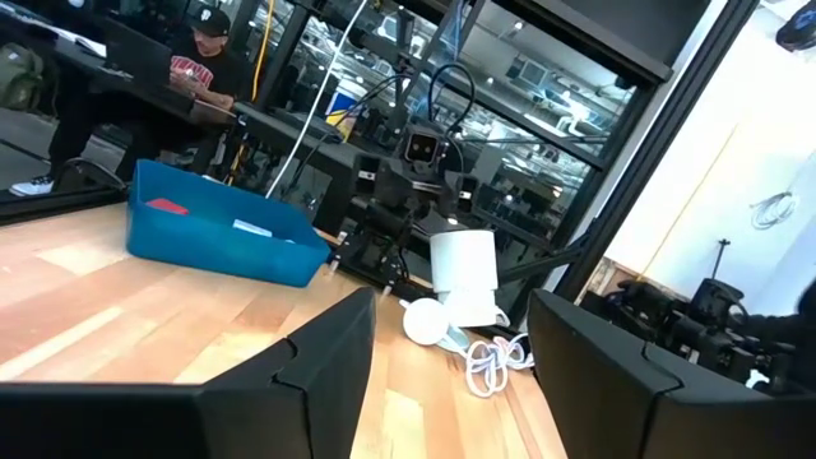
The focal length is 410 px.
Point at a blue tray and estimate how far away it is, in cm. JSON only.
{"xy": [194, 240], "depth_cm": 50.3}
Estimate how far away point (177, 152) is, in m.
2.319
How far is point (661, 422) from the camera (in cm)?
5.7
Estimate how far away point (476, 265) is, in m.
0.644
